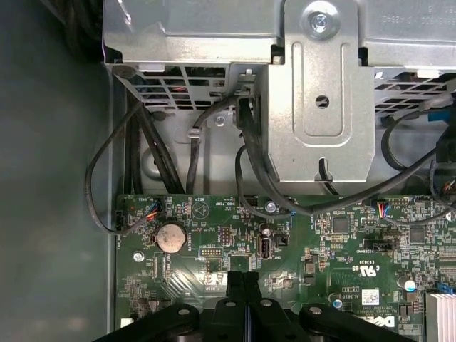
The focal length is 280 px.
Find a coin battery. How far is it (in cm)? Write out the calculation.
Position in the image: (172, 236)
Endpoints: (161, 248), (180, 226)
Apparent size = √((180 − 161)² + (248 − 226)²) = 29 px
Actual size ≈ 2.0 cm
Distance from the camera = focal length × actual size ÷ apparent size = 280 × 2.0 ÷ 29 = 19.3 cm
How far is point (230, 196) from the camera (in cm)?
20.5
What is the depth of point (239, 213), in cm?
20.5
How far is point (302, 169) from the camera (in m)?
0.124
